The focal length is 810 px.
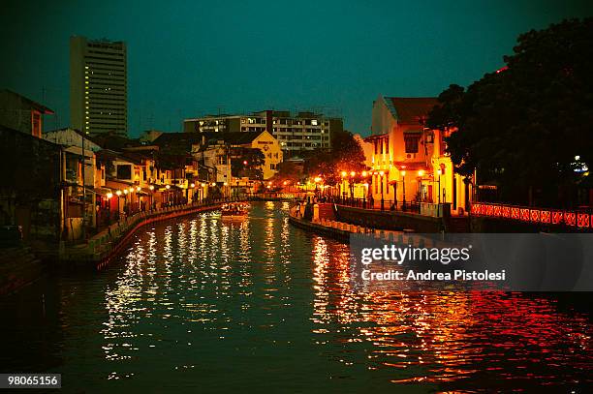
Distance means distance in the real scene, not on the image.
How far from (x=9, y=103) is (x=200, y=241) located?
66.0ft

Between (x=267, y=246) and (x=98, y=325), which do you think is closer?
(x=98, y=325)

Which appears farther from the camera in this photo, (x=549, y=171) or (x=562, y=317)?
(x=549, y=171)

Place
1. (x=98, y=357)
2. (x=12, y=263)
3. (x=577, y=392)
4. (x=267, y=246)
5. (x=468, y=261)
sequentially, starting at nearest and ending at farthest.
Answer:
(x=577, y=392) < (x=98, y=357) < (x=12, y=263) < (x=468, y=261) < (x=267, y=246)

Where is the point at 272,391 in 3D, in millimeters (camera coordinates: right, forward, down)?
(-627, 21359, 5146)

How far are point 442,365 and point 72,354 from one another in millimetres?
11326

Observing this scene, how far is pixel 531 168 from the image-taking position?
127ft

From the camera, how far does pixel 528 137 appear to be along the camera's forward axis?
38.4 metres

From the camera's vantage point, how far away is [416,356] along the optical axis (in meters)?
24.8

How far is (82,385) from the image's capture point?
2177 centimetres

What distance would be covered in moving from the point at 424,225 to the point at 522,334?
33674 mm

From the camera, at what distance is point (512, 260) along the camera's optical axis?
42688 mm

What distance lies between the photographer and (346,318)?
102 feet

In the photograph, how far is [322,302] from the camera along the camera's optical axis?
35.5 metres

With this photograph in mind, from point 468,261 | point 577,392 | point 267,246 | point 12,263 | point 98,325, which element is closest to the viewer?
point 577,392

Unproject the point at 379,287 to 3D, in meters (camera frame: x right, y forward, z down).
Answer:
(4.05, 39.56, 4.46)

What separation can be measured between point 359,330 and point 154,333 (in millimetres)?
7274

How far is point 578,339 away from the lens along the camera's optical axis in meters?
27.0

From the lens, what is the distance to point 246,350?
25766 millimetres

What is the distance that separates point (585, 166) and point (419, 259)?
1168cm

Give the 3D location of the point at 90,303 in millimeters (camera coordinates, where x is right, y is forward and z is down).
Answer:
(-8906, 34969, 4610)

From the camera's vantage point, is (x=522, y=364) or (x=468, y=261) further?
(x=468, y=261)

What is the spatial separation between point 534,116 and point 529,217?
19.0 ft
